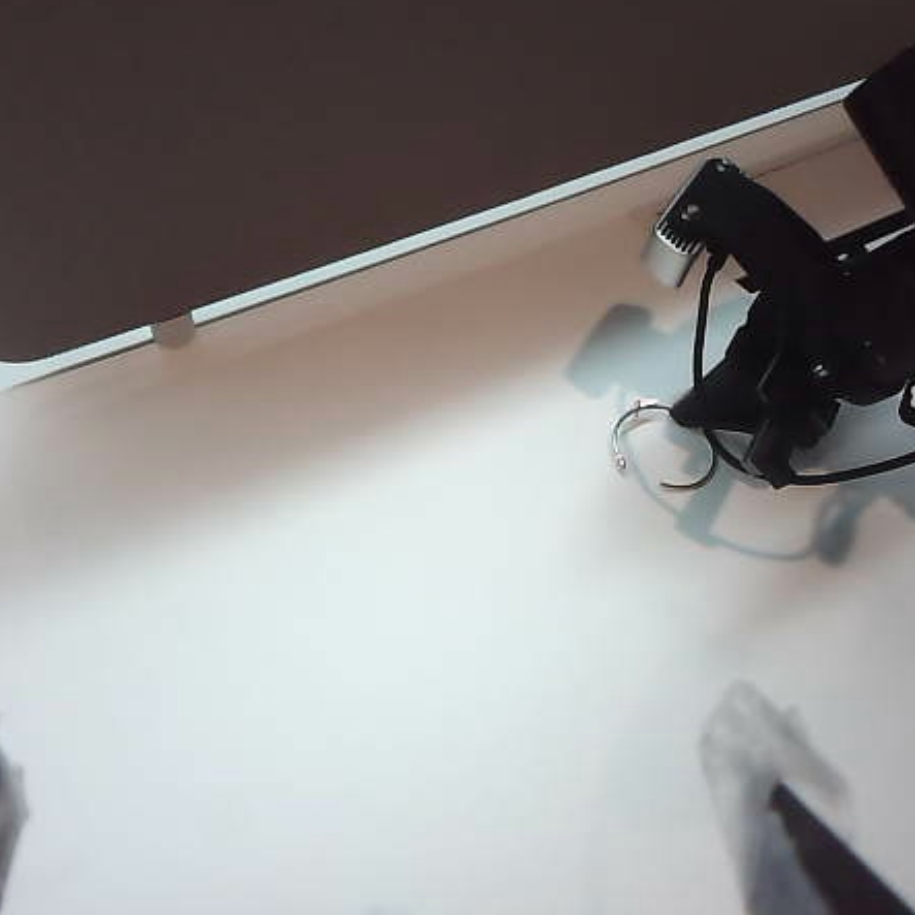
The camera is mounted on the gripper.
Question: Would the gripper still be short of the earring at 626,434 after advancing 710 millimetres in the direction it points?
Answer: no

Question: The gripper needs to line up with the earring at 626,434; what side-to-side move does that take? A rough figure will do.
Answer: It comes to 95 millimetres to the right.

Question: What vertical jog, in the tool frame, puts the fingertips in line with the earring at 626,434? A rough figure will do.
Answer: The gripper should go 168 millimetres down.

